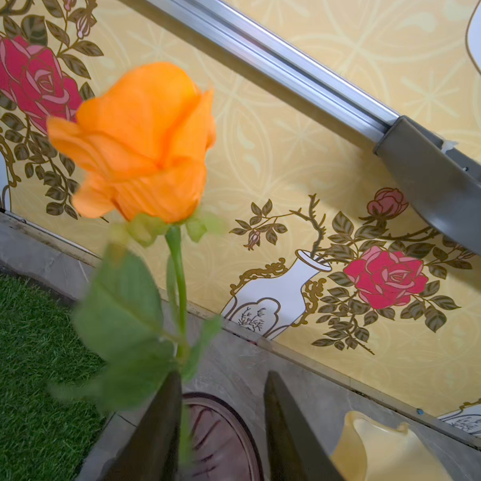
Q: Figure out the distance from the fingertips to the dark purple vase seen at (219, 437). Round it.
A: approximately 14 centimetres
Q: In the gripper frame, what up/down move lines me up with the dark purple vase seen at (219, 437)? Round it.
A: 13 centimetres down
